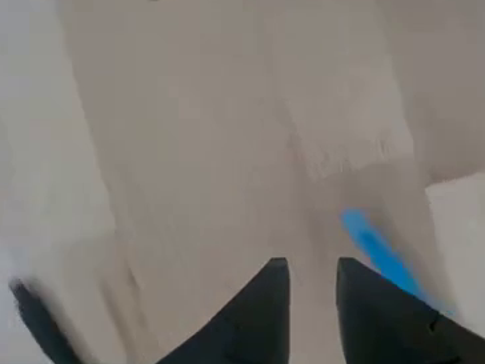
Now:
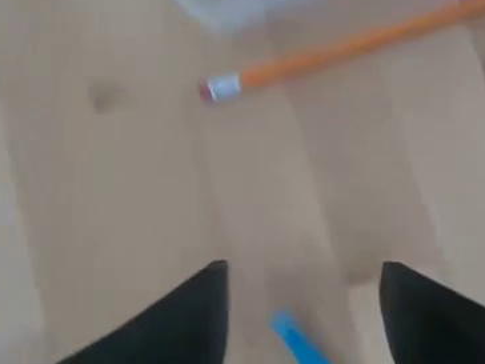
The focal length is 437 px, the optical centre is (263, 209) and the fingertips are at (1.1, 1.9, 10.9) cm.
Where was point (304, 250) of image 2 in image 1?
[382, 148]
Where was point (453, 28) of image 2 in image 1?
out of view
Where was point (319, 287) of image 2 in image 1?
[395, 188]
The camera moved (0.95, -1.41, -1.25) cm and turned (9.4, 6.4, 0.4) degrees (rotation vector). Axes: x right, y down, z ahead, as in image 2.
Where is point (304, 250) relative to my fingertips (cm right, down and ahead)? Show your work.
Same point in image 1: (382, 148)
Lens distortion: small
Without the rotation = (382, 148) rotated by (-9.4, -6.4, -0.4) degrees = (330, 220)
Disparity in y = 220 - 250 = -30 px
Pixels from centre = 220 - 209 = 11 px
Depth = (focal length × move down - pixels from centre × move ahead) / disparity = (437 × (-1.41) - 11 × (-1.25)) / (-30) = (-616.17 - (-13.75)) / (-30) = -602.42 / (-30) = 20.1 cm
Right of the camera = (x - centre x) × depth / focal length = (304 - 263) × 20.1 / 437 = 1.9 cm
Down from the camera = (y - centre y) × depth / focal length = (250 - 209) × 20.1 / 437 = 1.9 cm
Offset = (right, down, depth) - fingertips = (1.9, 1.9, 20.1) - (1.1, 1.9, 10.9) = (0.8, 0.0, 9.2) cm
Between the fingers? no
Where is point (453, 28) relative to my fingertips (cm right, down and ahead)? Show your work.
Same point in image 1: out of view, so can't triangulate
Depth by eye ≈ 21.1 cm
Right of the camera = (x - centre x) × depth / focal length = (453 - 263) × 21.1 / 437 = 9.2 cm
Down from the camera = (y - centre y) × depth / focal length = (28 - 209) × 21.1 / 437 = -8.7 cm
Offset = (right, down, depth) - fingertips = (9.2, -8.7, 21.1) - (1.1, 1.9, 10.9) = (8.1, -10.6, 10.2) cm
Between the fingers? no
